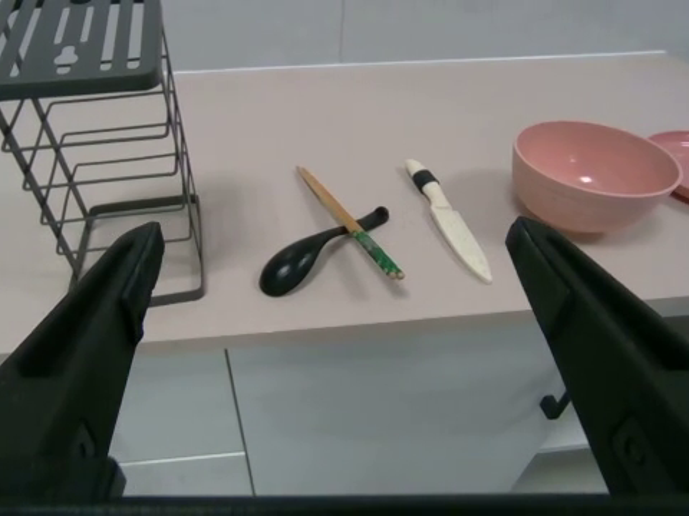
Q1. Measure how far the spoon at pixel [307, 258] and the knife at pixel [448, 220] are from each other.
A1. 162 millimeters.

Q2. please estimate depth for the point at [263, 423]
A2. 493 millimeters.

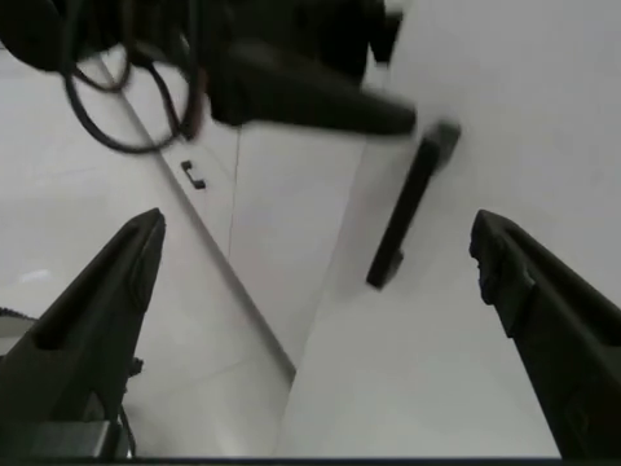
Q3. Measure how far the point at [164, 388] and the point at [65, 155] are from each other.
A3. 848 millimeters.

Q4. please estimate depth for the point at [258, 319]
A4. 916 millimeters.

